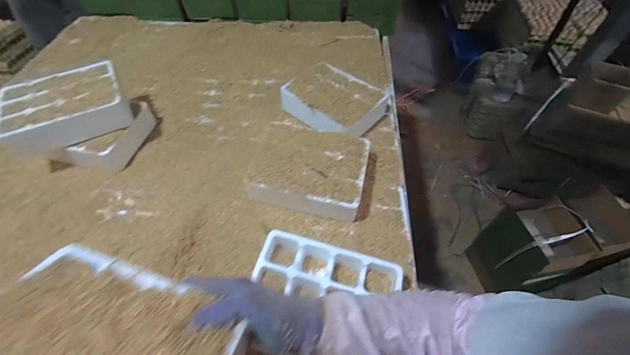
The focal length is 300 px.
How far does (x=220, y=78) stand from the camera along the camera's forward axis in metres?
0.937

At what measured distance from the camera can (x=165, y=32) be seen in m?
1.080

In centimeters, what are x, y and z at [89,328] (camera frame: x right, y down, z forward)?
(-21.0, 14.0, 27.5)

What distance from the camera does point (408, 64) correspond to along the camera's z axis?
7.505ft

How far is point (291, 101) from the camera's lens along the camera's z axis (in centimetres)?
79.6

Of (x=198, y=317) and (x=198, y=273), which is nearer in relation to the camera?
(x=198, y=317)

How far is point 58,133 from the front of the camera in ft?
2.046

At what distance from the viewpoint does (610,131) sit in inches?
52.20

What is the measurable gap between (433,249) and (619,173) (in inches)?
35.62

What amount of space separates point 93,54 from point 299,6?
749mm

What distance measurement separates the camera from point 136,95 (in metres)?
0.883

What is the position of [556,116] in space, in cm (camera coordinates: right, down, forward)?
(108.4, -27.7, 133.4)

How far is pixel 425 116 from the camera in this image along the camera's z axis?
2.022m

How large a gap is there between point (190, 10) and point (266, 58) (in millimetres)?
404

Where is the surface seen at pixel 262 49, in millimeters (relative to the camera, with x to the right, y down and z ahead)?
(-186, -454, 1033)

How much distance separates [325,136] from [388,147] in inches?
7.45

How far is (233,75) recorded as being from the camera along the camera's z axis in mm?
944

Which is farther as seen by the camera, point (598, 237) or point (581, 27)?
point (581, 27)

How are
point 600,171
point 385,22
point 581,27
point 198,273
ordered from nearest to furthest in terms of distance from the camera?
point 198,273 → point 385,22 → point 600,171 → point 581,27

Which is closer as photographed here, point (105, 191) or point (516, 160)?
point (105, 191)

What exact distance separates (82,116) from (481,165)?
1870 millimetres

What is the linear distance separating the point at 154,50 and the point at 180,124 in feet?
1.282

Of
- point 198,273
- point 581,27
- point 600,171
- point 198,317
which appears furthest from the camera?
point 581,27
